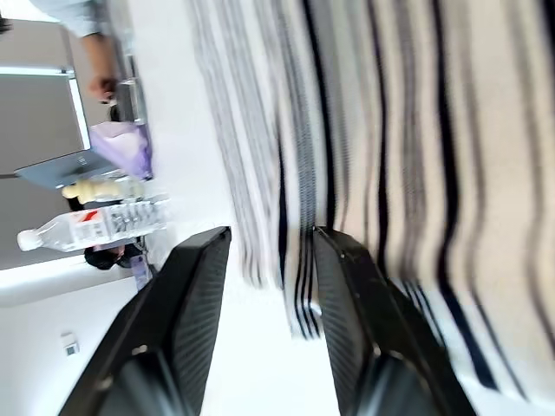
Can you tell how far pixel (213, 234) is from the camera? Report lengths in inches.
3.4
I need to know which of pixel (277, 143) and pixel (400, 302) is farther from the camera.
pixel (277, 143)
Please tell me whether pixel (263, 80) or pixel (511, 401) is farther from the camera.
pixel (263, 80)
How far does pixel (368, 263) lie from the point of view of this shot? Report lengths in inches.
2.8
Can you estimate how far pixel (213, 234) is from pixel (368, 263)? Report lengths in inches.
1.9
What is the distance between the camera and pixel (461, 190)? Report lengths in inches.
2.5
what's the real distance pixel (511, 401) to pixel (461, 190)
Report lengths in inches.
2.1
